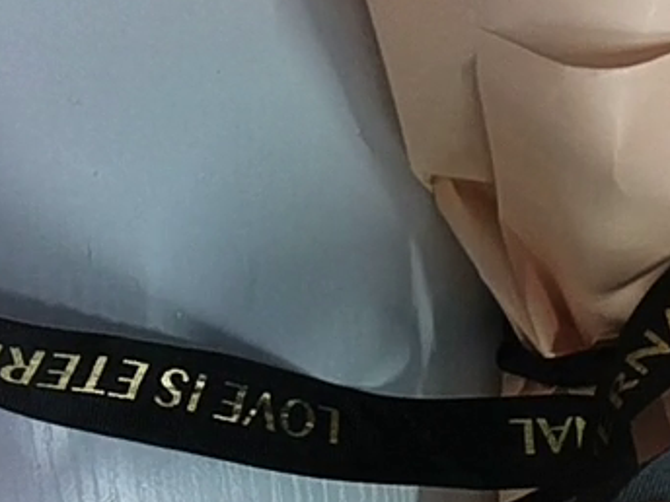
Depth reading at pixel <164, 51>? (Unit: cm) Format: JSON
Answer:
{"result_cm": 14.2}
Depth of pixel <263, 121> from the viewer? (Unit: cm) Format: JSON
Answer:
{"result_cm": 15.7}
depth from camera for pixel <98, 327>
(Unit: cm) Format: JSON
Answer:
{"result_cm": 13.4}
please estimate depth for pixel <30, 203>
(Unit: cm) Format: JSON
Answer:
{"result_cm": 12.6}
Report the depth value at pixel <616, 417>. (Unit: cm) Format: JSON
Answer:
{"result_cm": 15.0}
